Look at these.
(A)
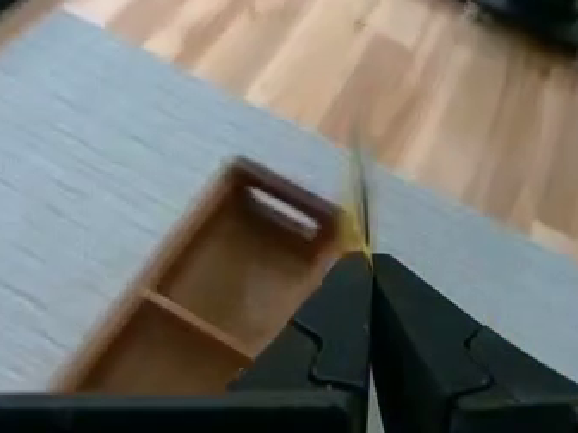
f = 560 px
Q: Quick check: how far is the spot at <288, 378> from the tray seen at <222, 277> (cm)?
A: 26.4 cm
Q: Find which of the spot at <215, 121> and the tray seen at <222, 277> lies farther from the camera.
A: The spot at <215, 121>
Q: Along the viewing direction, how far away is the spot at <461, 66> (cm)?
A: 44.8 cm
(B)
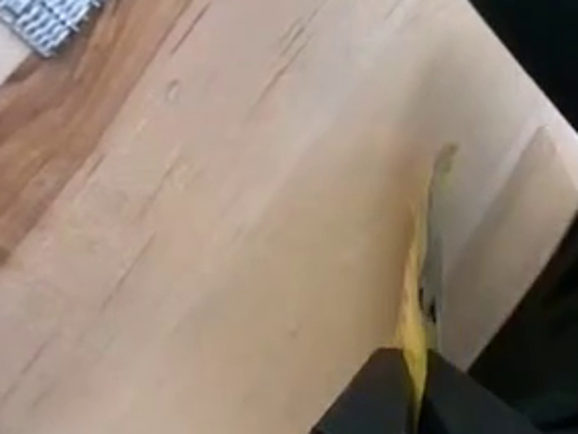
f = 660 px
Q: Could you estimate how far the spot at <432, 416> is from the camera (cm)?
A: 8.1 cm
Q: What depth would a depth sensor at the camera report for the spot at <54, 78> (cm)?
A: 8.7 cm
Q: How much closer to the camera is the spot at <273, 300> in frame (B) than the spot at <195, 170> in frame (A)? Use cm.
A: 25.5 cm
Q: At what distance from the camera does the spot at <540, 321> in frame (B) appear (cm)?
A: 12.9 cm
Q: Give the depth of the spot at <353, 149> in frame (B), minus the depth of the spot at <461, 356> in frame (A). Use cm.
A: 4.7 cm
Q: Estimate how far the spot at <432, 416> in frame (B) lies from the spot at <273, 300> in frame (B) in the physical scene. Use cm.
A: 3.7 cm
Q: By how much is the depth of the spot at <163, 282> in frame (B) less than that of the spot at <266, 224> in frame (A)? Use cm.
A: 23.5 cm
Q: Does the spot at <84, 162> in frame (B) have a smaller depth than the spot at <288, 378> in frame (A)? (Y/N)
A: N
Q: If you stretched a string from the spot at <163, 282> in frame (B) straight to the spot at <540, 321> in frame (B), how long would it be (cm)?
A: 7.7 cm
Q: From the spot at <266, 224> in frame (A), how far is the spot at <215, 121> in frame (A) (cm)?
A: 9.6 cm
